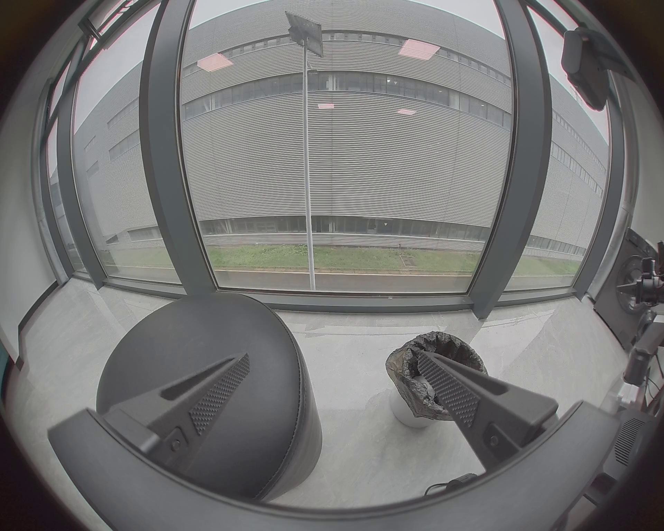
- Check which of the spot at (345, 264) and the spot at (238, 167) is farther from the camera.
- Between the spot at (238, 167) and the spot at (345, 264), the one that lies farther from the camera is the spot at (345, 264).
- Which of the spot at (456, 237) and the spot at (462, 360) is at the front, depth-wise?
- Out of the spot at (456, 237) and the spot at (462, 360), closest to the camera is the spot at (462, 360).
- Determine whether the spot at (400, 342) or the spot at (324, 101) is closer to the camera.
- In the depth comparison of the spot at (400, 342) and the spot at (324, 101), the closer one is the spot at (324, 101).
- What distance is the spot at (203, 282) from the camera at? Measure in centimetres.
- Along the camera's viewing axis, the spot at (203, 282) is 77.9 cm out.
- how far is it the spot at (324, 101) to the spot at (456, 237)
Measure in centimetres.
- The segment joining the spot at (324, 101) and the spot at (456, 237) has a length of 77.2 cm.
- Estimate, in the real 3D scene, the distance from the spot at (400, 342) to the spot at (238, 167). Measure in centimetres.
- The actual distance between the spot at (400, 342) and the spot at (238, 167) is close to 95.2 cm.
